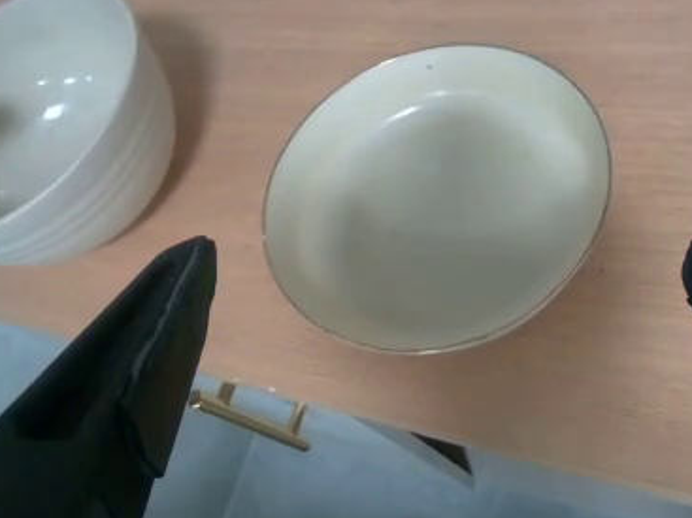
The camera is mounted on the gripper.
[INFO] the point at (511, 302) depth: 227 millimetres
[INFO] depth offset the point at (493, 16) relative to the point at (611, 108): 50 millimetres
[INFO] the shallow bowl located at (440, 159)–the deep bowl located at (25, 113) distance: 224 millimetres
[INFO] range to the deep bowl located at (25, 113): 344 millimetres
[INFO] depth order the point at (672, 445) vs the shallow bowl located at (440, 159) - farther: the shallow bowl located at (440, 159)
